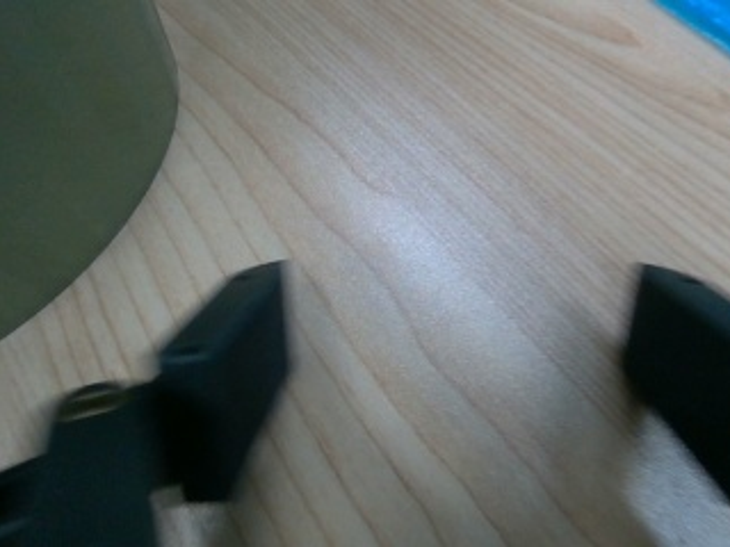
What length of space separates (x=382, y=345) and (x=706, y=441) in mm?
61

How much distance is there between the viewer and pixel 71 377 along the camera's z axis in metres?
0.109

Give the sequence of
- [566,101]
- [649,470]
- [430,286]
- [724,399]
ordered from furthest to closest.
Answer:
[566,101] > [430,286] > [649,470] > [724,399]

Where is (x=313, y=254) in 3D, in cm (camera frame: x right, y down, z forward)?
(-1.2, -0.5, 11.8)

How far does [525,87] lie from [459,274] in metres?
0.065

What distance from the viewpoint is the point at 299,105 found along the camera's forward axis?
5.59 inches

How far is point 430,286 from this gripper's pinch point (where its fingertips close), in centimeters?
0.5

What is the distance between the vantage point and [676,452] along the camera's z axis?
9.1 centimetres

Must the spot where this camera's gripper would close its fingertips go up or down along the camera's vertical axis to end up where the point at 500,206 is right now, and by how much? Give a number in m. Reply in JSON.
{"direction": "up", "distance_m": 0.023}

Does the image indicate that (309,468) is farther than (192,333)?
Yes

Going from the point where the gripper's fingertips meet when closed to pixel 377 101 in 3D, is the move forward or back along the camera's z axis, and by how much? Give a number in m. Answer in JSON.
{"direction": "forward", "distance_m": 0.030}

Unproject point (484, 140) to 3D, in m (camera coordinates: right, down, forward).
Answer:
(0.032, -0.036, 0.131)

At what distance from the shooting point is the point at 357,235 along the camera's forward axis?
0.120m

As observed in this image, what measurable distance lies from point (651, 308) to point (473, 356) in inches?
1.45

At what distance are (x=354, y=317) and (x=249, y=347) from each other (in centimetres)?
3.8

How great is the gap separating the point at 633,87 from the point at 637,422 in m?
0.097

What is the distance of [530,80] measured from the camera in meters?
0.141

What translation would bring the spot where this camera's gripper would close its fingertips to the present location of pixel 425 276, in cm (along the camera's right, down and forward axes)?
(-0.5, -0.6, 0.2)

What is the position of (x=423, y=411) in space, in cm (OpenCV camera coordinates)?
(1.2, 2.8, 9.9)

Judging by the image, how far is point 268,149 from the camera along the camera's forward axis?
135 mm

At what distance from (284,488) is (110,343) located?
0.050 m

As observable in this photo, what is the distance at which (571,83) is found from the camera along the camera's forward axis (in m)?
0.139

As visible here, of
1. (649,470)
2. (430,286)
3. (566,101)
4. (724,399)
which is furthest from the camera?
(566,101)

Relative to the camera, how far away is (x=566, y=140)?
5.08 inches

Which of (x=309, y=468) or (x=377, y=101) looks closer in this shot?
(x=309, y=468)

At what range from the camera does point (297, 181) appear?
12.9cm
